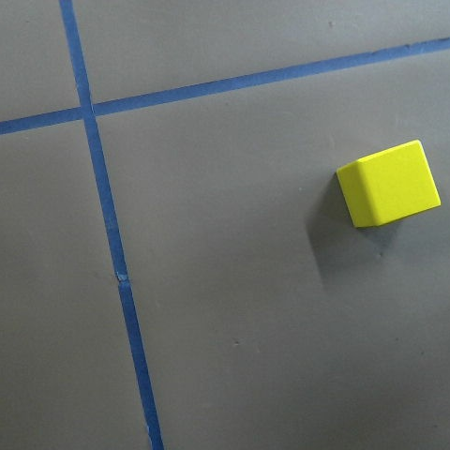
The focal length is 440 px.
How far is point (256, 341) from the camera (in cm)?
34.4
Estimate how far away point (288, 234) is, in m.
0.348
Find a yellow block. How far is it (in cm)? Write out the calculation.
Pixel: (388, 187)
Opposite edges: (346, 200), (430, 171)
Apparent span = √((430 - 346)² + (200 - 171)²) = 89 px
True span ≈ 6.2 cm
Distance from the camera = focal length · true span / apparent span = 440 · 6.2 / 89 = 30.7 cm
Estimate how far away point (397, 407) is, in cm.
35.0
